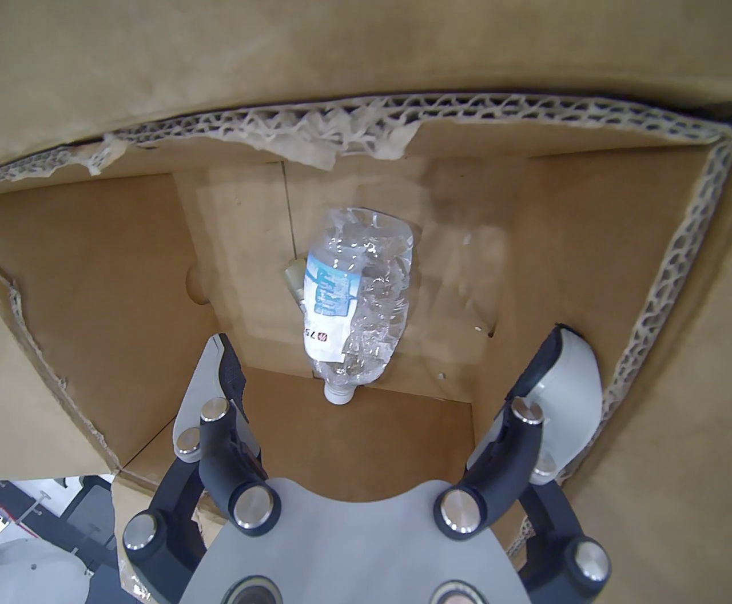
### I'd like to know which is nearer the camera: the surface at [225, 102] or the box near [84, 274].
the surface at [225, 102]

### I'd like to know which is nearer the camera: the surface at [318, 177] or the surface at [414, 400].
the surface at [318, 177]

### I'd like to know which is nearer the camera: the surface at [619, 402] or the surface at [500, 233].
the surface at [619, 402]

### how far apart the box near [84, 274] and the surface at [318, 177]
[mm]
179 mm

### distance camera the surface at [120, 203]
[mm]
195 mm

